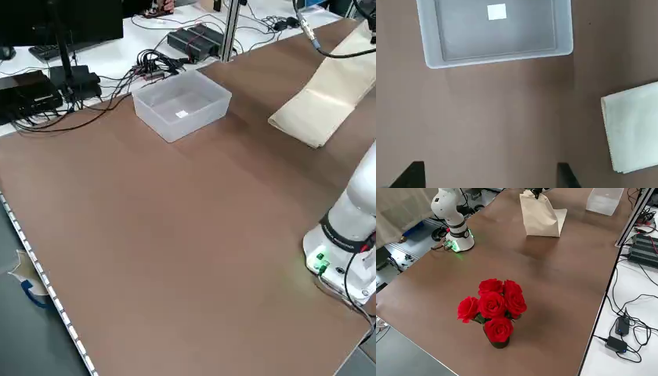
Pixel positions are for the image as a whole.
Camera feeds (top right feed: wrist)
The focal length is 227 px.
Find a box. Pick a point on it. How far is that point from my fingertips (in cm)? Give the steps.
Where the fingertips would meet: at (492, 166), depth ≈ 15.6 cm
Box: at (494, 11), depth ≈ 57.3 cm
Forward = object depth − fingertip depth = 57.3 − 15.6 = 41.7 cm
Right of the fingertips ≈ -1.6 cm
Down from the fingertips ≈ -25.8 cm
Straight-line distance = √(forward² + right² + down²) = √(41.7² + (-1.6)² + (-25.8)²) = 49.1 cm
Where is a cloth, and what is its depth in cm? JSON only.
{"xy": [648, 125], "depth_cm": 60.6}
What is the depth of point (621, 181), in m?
0.65
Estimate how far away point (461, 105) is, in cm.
60.9
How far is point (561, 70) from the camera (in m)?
0.60
